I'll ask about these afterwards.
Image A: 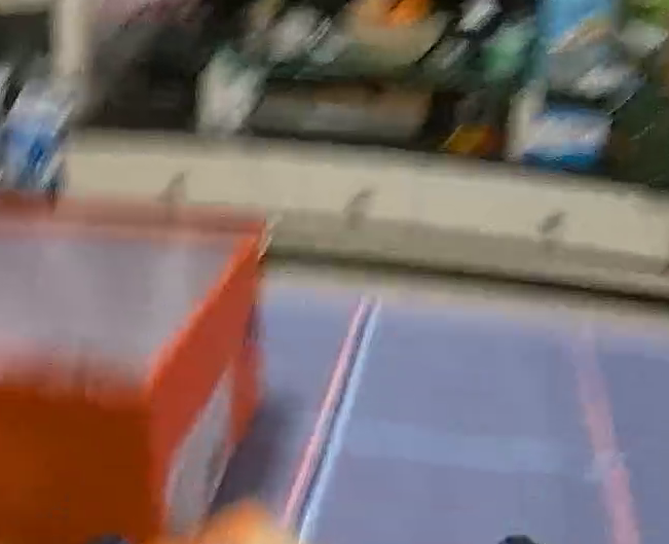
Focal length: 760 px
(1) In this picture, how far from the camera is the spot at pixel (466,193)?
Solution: 1.55 m
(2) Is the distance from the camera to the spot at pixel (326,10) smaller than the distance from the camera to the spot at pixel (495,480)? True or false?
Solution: False
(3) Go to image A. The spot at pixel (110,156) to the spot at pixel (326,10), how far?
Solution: 0.61 m
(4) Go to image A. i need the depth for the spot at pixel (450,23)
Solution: 1.62 m
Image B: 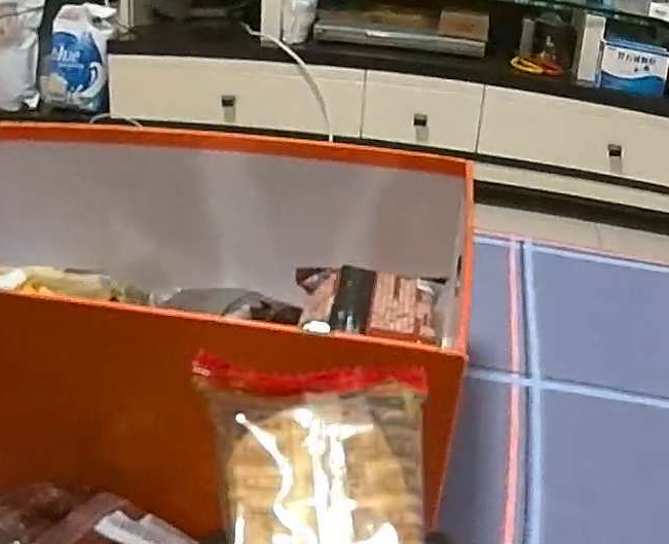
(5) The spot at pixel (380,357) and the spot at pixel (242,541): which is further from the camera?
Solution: The spot at pixel (380,357)
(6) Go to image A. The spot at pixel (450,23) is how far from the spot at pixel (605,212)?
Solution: 0.53 m
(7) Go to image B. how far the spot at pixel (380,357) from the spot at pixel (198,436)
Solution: 0.07 m
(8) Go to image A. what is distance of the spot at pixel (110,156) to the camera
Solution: 1.65 m
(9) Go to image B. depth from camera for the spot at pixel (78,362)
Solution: 0.24 m
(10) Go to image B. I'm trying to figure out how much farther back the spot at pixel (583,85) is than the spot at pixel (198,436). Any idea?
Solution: 1.23 m
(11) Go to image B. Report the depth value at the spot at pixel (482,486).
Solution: 0.31 m
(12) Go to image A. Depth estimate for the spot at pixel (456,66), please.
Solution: 1.60 m
